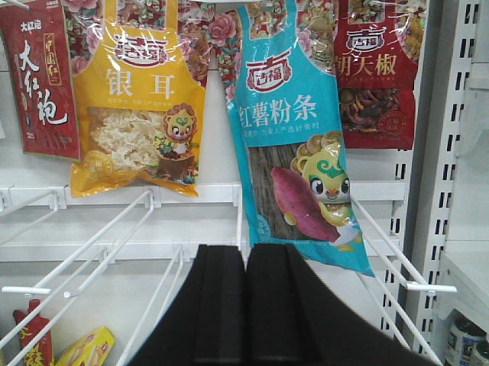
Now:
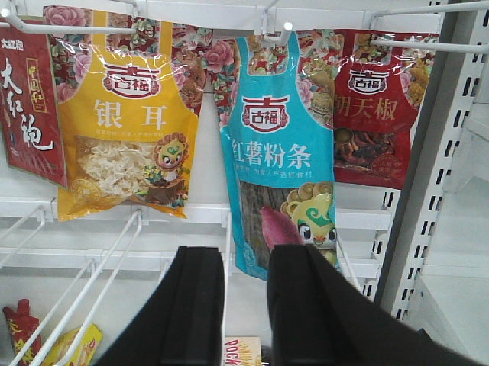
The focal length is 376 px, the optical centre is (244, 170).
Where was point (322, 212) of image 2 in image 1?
[332, 162]
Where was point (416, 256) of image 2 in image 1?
[437, 233]
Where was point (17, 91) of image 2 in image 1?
[35, 69]
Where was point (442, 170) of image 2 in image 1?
[451, 136]
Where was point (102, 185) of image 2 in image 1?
[113, 157]
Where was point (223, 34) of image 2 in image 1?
[225, 7]
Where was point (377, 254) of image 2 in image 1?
[396, 233]
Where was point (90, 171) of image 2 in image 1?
[102, 142]
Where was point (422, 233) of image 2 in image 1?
[440, 206]
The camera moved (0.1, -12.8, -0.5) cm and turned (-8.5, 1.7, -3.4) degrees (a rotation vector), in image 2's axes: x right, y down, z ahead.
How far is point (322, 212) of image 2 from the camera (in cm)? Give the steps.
Match in image 1: (332, 162)
Lens distortion: small
With the camera's turn undone = (332, 162) rotated by (8.5, -1.7, 3.4) degrees = (323, 111)
Disparity in y = 111 - 212 = -101 px
Pixels from centre = 111 - 170 = -59 px
Depth = (focal length · move down - pixels from centre · move ahead) / disparity = (376 · (-12.8) - (-59) · (-0.5)) / (-101) = (-4812.8 - 29.5) / (-101) = -4842.3 / (-101) = 47.9 cm
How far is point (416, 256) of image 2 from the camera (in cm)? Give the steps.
Match in image 1: (437, 233)
Lens distortion: small
With the camera's turn undone = (437, 233) rotated by (8.5, -1.7, 3.4) degrees = (418, 187)
Disparity in y = 187 - 256 = -69 px
Pixels from centre = 187 - 170 = 17 px
Depth = (focal length · move down - pixels from centre · move ahead) / disparity = (376 · (-12.8) - 17 · (-0.5)) / (-69) = (-4812.8 - (-8.5)) / (-69) = -4804.3 / (-69) = 69.6 cm
